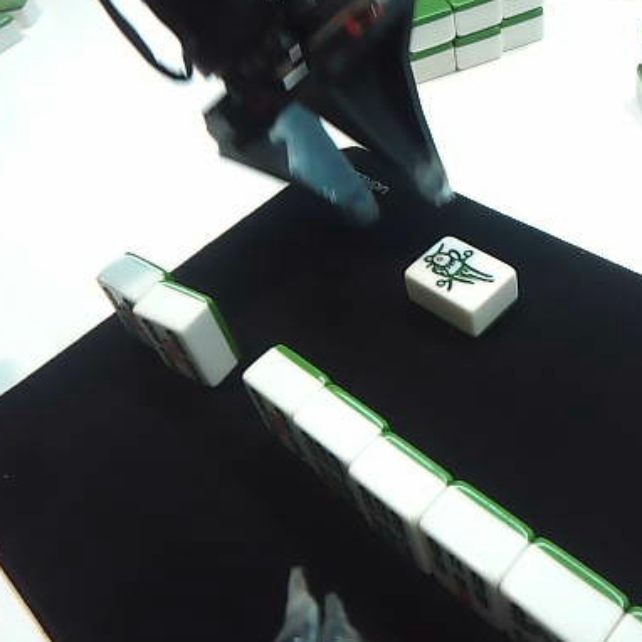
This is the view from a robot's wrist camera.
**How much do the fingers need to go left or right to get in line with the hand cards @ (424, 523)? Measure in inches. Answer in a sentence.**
With respect to the gripper tips, the lateral displacement of the hand cards is 0.7 inches to the right.

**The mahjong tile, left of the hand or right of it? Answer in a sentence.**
The side of the gripper that the mahjong tile is on is the right.

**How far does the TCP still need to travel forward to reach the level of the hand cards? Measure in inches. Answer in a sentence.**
The approach depth from the fingertips to the hand cards is about 4.5 inches.

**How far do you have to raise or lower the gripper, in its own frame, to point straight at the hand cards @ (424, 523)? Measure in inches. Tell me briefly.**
The gripper should go 4.2 inches down.

